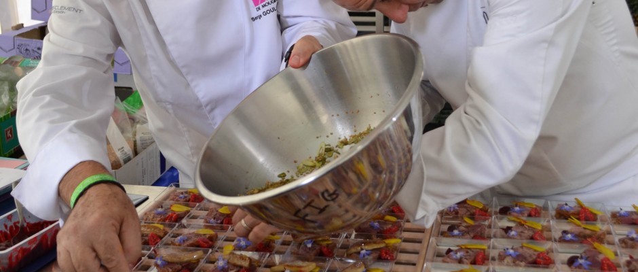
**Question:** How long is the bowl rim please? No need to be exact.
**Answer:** 1 foot

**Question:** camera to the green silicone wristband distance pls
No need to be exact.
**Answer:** 5 feet

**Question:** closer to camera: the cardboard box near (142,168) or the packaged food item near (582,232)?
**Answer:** The packaged food item

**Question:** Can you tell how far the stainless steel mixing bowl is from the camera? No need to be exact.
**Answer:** 5 feet

